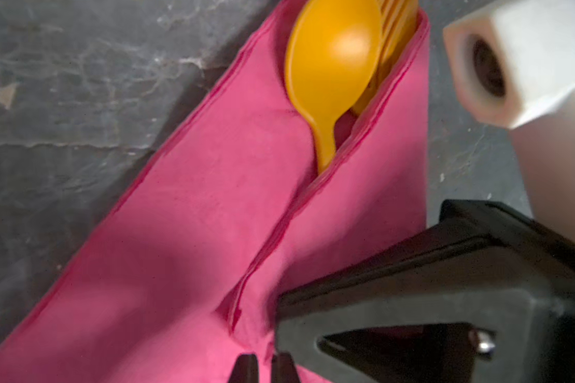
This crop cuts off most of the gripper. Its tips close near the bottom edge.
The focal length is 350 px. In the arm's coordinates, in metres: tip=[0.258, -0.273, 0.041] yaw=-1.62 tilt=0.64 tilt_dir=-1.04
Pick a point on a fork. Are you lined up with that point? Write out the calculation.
Fork: pixel (399, 11)
Going straight down, the gripper lands at: (215, 327)
Error right in the picture ≈ 0.075 m
Error up in the picture ≈ 0.105 m
Picture right, in the arm's axes = (cos(yaw), sin(yaw)) = (cos(-1.62), sin(-1.62)) = (-0.049, -0.999)
Picture up, in the arm's axes = (-sin(yaw), cos(yaw)) = (0.999, -0.049)
Move = error right * picture right + error up * picture up = 0.075 * (-0.049, -0.999) + 0.105 * (0.999, -0.049) = (0.101, -0.080) m
Goal = tip + move = (0.258, -0.273) + (0.101, -0.080) = (0.359, -0.353) m
Length of the move = sqrt(0.101^2 + (-0.080)^2) = 0.129 m
Lined up (within 0.02 m)? 0.129 >= 0.02, so no
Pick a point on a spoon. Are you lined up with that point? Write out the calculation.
Spoon: pixel (334, 48)
Going straight down, the gripper lands at: (215, 327)
Error right in the picture ≈ 0.041 m
Error up in the picture ≈ 0.088 m
Picture right, in the arm's axes = (cos(yaw), sin(yaw)) = (cos(-1.62), sin(-1.62)) = (-0.049, -0.999)
Picture up, in the arm's axes = (-sin(yaw), cos(yaw)) = (0.999, -0.049)
Move = error right * picture right + error up * picture up = 0.041 * (-0.049, -0.999) + 0.088 * (0.999, -0.049) = (0.086, -0.045) m
Goal = tip + move = (0.258, -0.273) + (0.086, -0.045) = (0.344, -0.318) m
Length of the move = sqrt(0.086^2 + (-0.045)^2) = 0.097 m
Lined up (within 0.02 m)? 0.097 >= 0.02, so no
